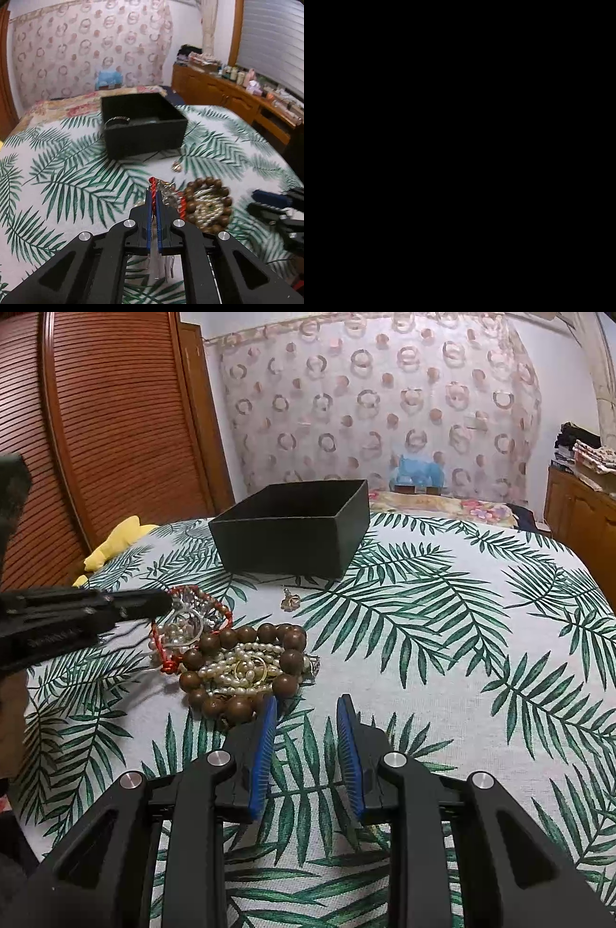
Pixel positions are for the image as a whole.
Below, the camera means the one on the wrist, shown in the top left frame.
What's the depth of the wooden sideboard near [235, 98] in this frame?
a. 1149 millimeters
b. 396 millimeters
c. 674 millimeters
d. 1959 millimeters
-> a. 1149 millimeters
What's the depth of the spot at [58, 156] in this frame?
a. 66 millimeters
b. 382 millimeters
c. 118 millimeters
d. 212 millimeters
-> d. 212 millimeters
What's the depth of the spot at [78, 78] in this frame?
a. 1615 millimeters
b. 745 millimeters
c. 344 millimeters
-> a. 1615 millimeters
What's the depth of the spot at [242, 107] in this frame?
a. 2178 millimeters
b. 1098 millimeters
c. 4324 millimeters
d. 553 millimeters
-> b. 1098 millimeters
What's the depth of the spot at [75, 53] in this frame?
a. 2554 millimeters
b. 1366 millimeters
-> b. 1366 millimeters
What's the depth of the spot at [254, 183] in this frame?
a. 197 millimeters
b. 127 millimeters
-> a. 197 millimeters
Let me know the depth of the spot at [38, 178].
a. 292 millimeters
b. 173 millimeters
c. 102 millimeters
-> b. 173 millimeters
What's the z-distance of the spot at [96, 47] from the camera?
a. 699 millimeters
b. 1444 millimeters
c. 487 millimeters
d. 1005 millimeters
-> b. 1444 millimeters
